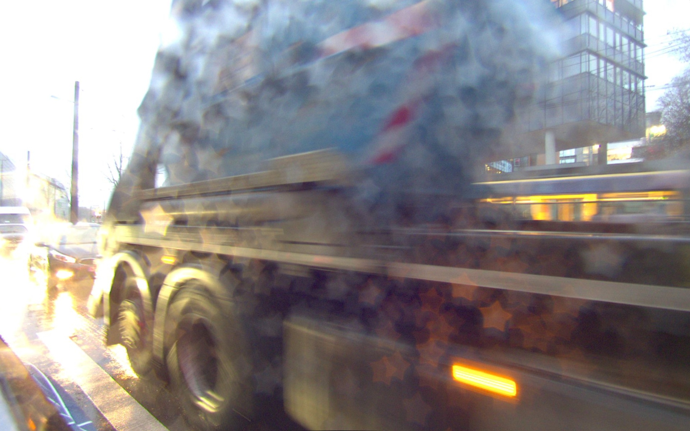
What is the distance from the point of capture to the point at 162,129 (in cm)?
355

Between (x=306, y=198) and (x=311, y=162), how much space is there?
0.79 ft

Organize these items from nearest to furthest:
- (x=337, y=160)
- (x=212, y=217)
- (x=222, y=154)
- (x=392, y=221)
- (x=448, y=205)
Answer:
(x=337, y=160), (x=392, y=221), (x=212, y=217), (x=222, y=154), (x=448, y=205)

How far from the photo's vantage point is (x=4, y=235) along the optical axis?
63.9ft

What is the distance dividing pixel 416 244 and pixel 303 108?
1.37 meters

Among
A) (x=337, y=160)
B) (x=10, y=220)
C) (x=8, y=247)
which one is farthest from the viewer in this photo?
(x=10, y=220)

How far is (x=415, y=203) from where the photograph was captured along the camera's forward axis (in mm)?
2973

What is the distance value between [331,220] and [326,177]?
0.24 m

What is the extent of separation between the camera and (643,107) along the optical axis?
2.71 m

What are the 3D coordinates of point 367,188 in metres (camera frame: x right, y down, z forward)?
(0.19, -0.17, 2.44)

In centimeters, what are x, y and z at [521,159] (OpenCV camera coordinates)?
(86, -25, 170)

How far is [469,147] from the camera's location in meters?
3.19

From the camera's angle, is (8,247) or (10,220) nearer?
(8,247)

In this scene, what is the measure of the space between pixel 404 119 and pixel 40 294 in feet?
28.7

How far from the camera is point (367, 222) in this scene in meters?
2.39

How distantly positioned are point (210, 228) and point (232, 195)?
444mm

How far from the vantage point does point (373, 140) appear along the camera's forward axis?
2.18 meters

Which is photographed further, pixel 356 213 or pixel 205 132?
pixel 205 132

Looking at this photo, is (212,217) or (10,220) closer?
(212,217)

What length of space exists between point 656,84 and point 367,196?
90.4 inches

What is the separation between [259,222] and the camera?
76.9 inches

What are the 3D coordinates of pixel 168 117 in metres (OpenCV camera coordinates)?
(-1.56, -0.85, 3.27)

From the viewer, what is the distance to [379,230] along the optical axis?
2.37 metres
